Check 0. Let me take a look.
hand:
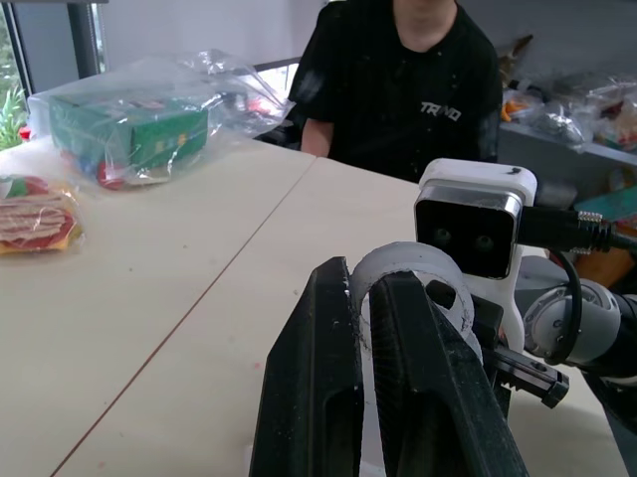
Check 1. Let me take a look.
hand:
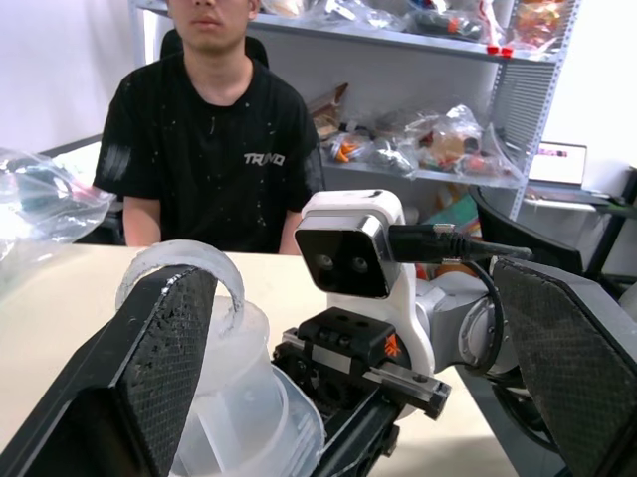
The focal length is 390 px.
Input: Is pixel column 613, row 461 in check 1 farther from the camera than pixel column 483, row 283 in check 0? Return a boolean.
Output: false
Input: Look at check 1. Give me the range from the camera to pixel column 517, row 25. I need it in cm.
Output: approximately 137.0 centimetres
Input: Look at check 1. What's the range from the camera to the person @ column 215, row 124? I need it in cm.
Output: approximately 82.5 centimetres
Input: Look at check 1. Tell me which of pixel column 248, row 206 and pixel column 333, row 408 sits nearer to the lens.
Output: pixel column 333, row 408
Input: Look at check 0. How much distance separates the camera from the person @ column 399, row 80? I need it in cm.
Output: approximately 86.2 centimetres
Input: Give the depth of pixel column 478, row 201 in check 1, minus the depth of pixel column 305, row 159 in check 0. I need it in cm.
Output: 27.3 centimetres
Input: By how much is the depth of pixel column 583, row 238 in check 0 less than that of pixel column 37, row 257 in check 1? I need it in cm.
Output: 35.1 centimetres
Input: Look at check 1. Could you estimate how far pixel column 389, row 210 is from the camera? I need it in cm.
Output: approximately 16.3 centimetres
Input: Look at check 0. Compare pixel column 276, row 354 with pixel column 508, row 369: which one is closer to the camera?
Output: pixel column 276, row 354
